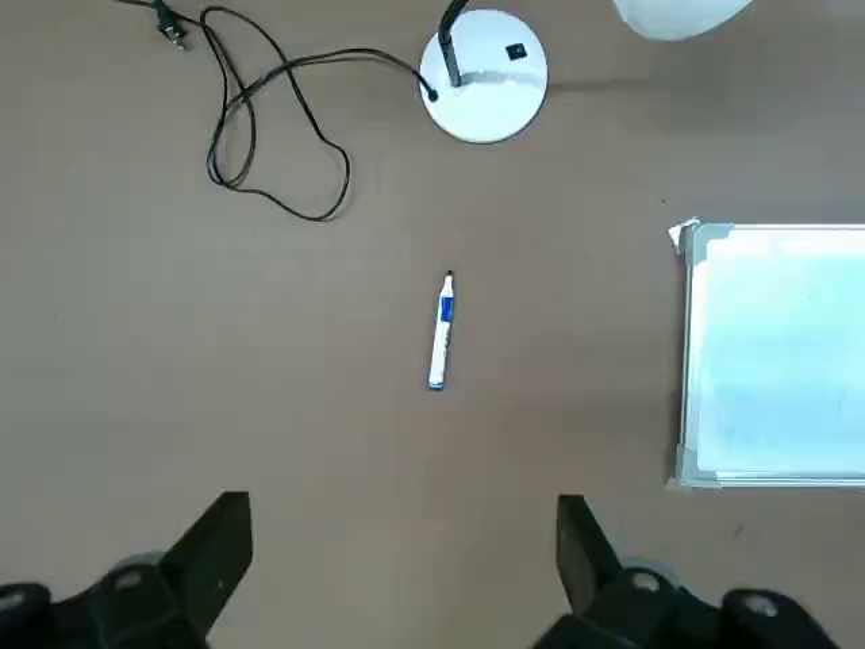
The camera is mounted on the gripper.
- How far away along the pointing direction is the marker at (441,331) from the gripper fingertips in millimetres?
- 441 millimetres
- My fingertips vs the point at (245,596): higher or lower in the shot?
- higher
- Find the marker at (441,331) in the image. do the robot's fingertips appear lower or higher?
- lower
